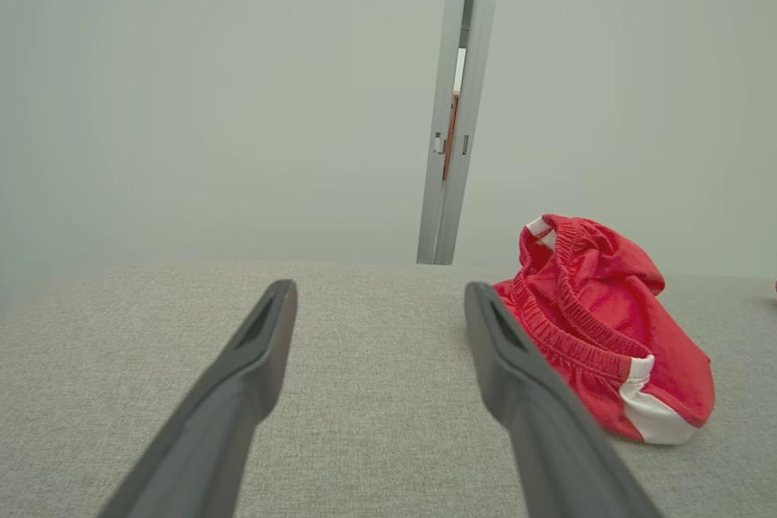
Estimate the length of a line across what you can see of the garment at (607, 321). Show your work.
True span ≈ 19.4 cm
Edge pixels: (534, 222), (691, 435)
Span in the image = √((691 - 534)² + (435 - 222)²) = 265 px
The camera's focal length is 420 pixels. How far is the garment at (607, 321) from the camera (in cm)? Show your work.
Depth = focal length · true span / span in the image = 420 · 19.4 / 265 = 30.7 cm
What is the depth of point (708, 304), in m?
0.479
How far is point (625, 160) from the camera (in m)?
0.801
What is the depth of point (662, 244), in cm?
88.1
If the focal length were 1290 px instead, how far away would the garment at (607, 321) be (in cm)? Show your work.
Depth = focal length · true span / span in the image = 1290 · 19.4 / 265 = 94.4 cm
